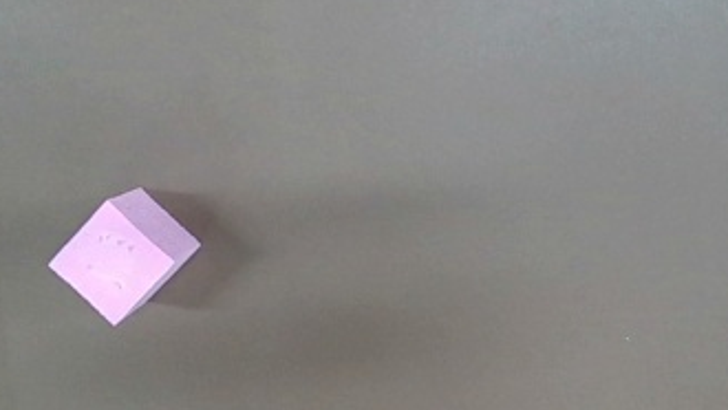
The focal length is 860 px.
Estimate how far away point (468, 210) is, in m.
0.610
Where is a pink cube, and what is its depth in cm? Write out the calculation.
Pixel: (131, 245)
Endpoints: (82, 295), (165, 212)
Span in the image = sqrt((165 - 82)^2 + (295 - 212)^2) = 117 px
Physical span: about 7.7 cm
Depth = focal length * physical span / span in the image = 860 * 7.7 / 117 = 56.6 cm
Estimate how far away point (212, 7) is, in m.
0.591
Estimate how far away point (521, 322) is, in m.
0.622
